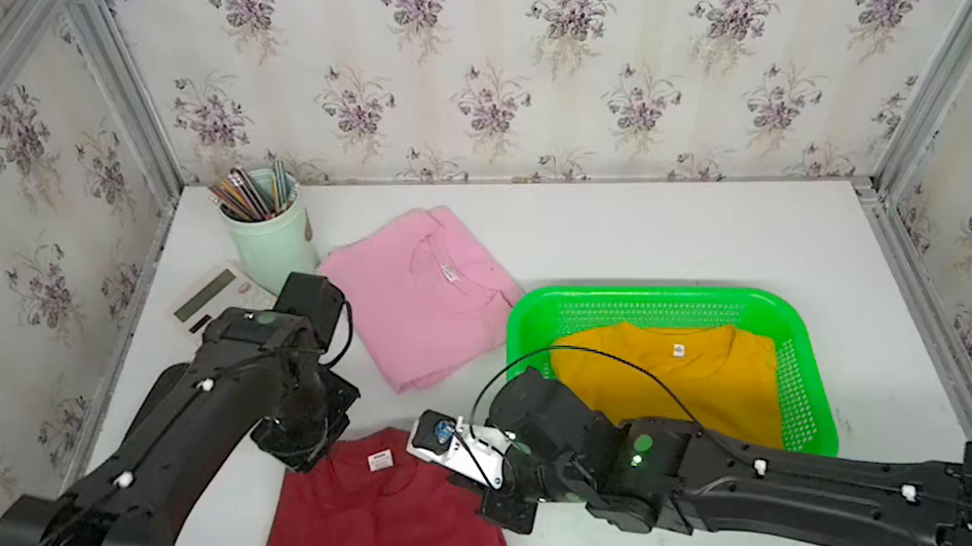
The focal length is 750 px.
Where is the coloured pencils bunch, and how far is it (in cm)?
(240, 197), 102.5 cm
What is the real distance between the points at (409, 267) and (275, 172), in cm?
22.9
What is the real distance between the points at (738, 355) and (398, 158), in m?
0.62
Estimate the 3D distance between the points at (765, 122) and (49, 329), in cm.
107.3
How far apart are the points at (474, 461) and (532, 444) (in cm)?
6.4
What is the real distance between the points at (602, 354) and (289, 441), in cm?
33.0
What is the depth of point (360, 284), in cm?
110.1
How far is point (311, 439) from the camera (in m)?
0.75
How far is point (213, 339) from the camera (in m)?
0.60
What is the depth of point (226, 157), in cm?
123.3
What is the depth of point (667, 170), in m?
1.26
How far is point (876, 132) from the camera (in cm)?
121.0
